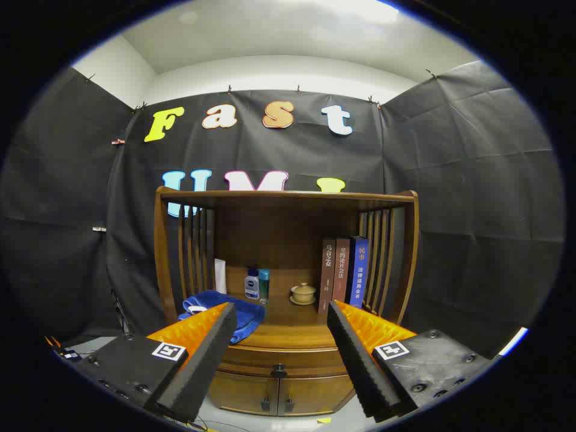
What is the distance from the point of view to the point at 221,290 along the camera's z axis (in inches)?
24.23

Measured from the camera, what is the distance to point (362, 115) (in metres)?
1.28

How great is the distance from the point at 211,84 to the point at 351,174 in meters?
1.49

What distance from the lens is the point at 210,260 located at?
64.7 cm

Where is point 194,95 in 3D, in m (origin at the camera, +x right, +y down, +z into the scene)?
(-0.752, -1.157, 1.176)

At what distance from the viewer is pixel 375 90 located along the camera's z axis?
1352 mm

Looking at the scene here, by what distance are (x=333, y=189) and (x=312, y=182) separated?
5.60 inches

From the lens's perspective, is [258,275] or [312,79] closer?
[258,275]

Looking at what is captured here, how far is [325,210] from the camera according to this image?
67.9 cm

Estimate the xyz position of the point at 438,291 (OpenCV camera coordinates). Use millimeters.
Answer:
(741, 410, 671)

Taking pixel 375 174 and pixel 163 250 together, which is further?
pixel 375 174

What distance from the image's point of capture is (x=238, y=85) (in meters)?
1.26

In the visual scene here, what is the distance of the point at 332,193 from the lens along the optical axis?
39.2cm

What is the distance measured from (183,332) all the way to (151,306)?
141.6cm

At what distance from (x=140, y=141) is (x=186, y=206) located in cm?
113.2

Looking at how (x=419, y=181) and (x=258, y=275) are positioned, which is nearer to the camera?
(x=258, y=275)

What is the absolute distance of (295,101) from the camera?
1.25 m
